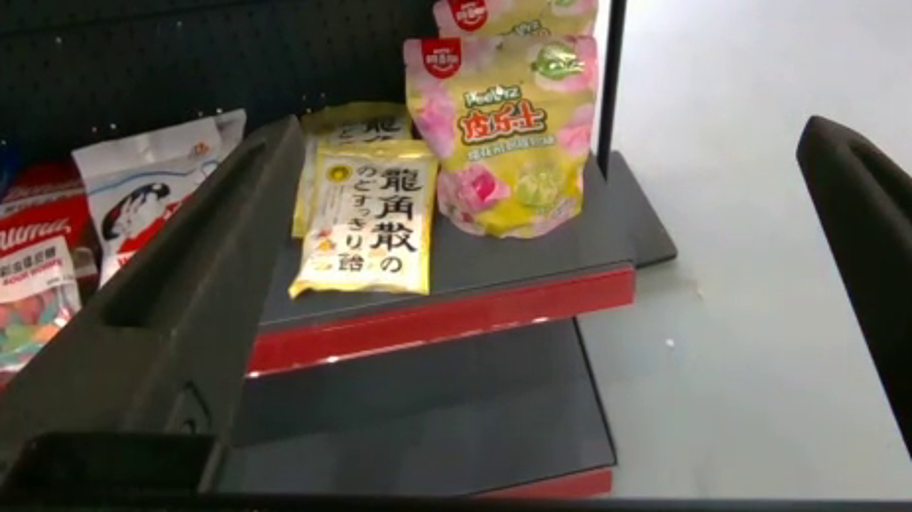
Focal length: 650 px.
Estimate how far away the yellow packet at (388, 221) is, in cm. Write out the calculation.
Actual size ≈ 11.9 cm
Opposite edges: (312, 216), (430, 224)
Size in pixels = √((430 − 312)² + (224 − 216)²) = 118 px
Distance from the camera = focal length × actual size ÷ size in pixels = 650 × 11.9 ÷ 118 = 65.6 cm
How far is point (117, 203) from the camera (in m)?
0.65
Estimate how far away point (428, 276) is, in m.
0.63
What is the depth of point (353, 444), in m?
0.92
